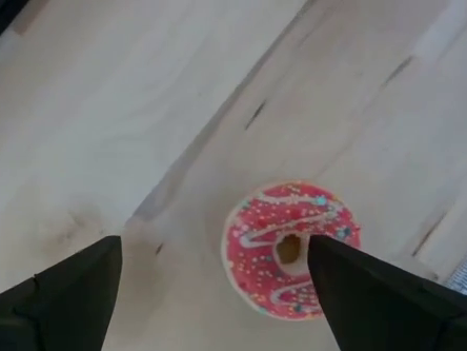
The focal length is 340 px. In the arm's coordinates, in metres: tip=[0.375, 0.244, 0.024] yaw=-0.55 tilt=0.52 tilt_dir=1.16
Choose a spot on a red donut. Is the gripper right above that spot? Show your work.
Red donut: pixel (289, 250)
Where the gripper would land: (217, 251)
Offset right in the picture ~ 0.027 m
Offset up in the picture ~ 0.000 m
Picture right, in the arm's axes = (cos(yaw), sin(yaw)) = (cos(-0.55), sin(-0.55)) = (0.853, -0.523)
Picture up, in the arm's axes = (-sin(yaw), cos(yaw)) = (0.523, 0.853)
Move = offset right * picture right + offset up * picture up = 0.027 * (0.853, -0.523) + 0.000 * (0.523, 0.853) = (0.023, -0.014) m
Goal = tip + move = (0.375, 0.244) + (0.023, -0.014) = (0.398, 0.230) m
Length of the move = sqrt(0.023**2 + (-0.014)**2) = 0.027 m
Lined up (within 0.02 m)? 0.027 >= 0.02, so no
